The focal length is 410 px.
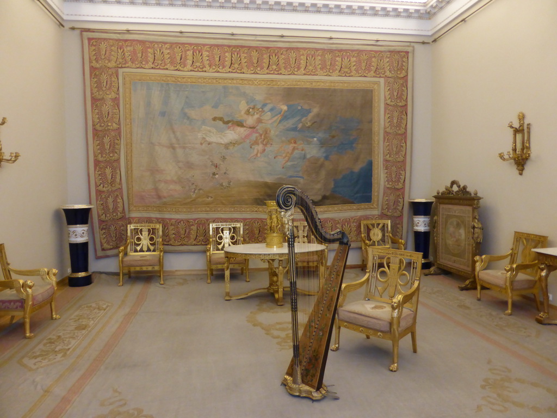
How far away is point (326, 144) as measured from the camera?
7391mm

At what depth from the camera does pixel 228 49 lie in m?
7.06

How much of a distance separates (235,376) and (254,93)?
512 centimetres

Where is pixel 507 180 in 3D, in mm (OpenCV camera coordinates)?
(3190, -398, 5734)

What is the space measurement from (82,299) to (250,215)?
9.63ft

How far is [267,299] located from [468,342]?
258 centimetres

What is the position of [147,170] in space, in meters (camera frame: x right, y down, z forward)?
(-2.22, -0.65, 6.95)

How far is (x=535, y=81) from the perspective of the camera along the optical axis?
5.16m

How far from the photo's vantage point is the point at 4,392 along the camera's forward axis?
9.85 feet

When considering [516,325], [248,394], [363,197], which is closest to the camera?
[248,394]

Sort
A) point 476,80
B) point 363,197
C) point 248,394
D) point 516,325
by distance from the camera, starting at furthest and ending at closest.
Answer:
point 363,197 > point 476,80 > point 516,325 > point 248,394

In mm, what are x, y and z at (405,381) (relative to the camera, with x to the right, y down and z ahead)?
(971, 1321, 3145)

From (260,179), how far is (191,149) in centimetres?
128

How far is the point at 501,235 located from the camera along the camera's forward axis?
5891 millimetres

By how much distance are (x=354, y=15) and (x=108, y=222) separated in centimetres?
565

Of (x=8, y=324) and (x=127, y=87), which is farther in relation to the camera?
(x=127, y=87)

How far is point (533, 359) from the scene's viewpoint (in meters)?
3.52

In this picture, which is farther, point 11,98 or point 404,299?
point 11,98

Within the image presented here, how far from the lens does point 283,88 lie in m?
7.22

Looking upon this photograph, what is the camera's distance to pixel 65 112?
22.3ft

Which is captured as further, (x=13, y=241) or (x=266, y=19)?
(x=266, y=19)

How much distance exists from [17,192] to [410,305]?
490cm

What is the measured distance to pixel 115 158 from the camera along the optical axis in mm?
6875
